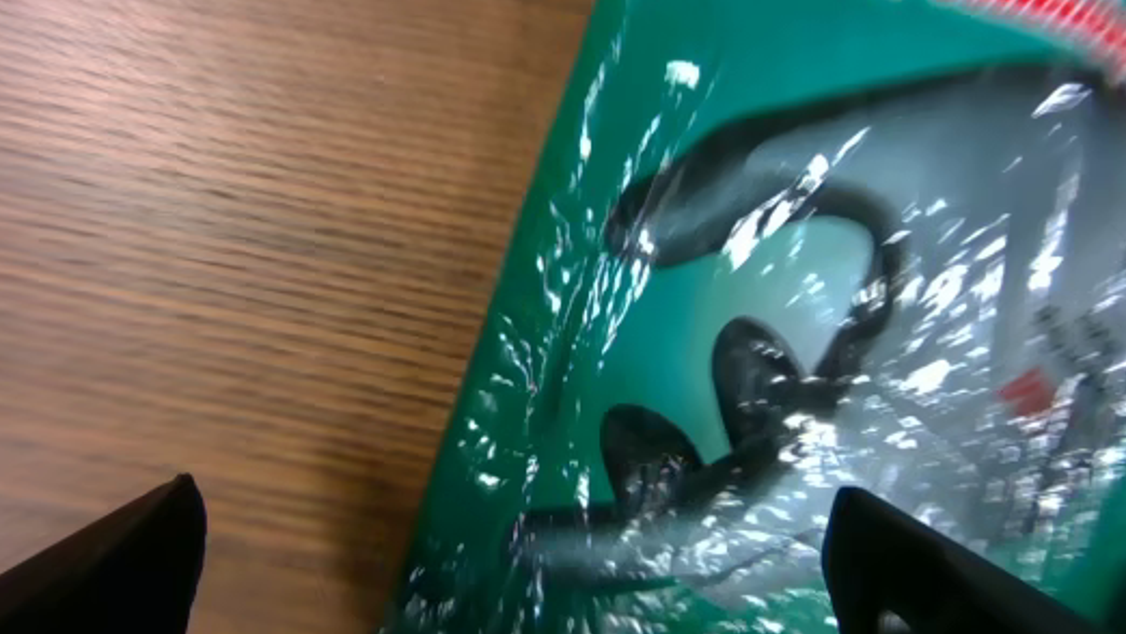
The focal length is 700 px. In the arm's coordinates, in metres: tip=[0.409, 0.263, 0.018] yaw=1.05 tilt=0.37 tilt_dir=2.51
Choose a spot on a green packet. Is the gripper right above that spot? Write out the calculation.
Green packet: at (855, 283)
Spot straight below the gripper: (509, 472)
Gap right in the image ≈ 0.054 m
Gap up in the image ≈ 0.030 m
Image right, in the arm's axes = (cos(yaw), sin(yaw)) = (cos(1.05), sin(1.05)) = (0.498, 0.867)
Image up, in the arm's axes = (-sin(yaw), cos(yaw)) = (-0.867, 0.498)
Move = gap right × image right + gap up × image up = 0.054 × (0.498, 0.867) + 0.030 × (-0.867, 0.498) = (0.001, 0.062) m
Target = tip + move = (0.409, 0.263) + (0.001, 0.062) = (0.410, 0.325) m
Distance to move = √(0.001² + 0.062²) = 0.062 m
Lined up (within 0.02 m)? 0.062 ≥ 0.02, so no
